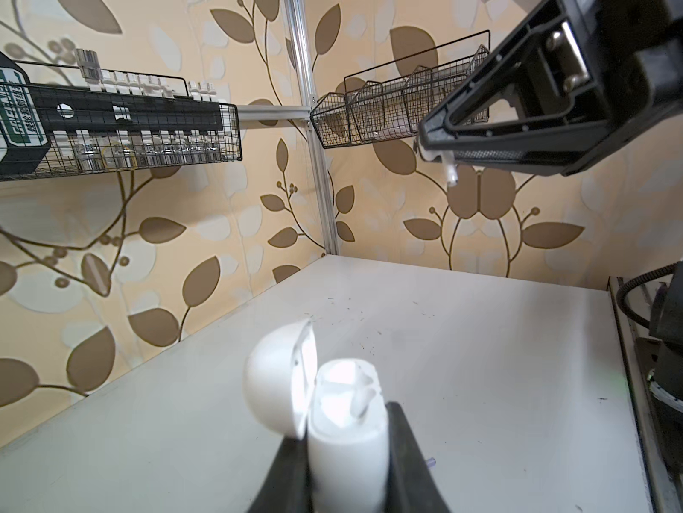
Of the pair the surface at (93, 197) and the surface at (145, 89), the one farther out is the surface at (93, 197).
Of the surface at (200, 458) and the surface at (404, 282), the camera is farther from the surface at (404, 282).
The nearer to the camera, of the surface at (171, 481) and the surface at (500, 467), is the surface at (500, 467).
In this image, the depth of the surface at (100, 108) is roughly 15 inches.
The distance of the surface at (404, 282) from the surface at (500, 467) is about 16 inches.
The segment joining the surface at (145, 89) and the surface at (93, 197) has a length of 8 inches.
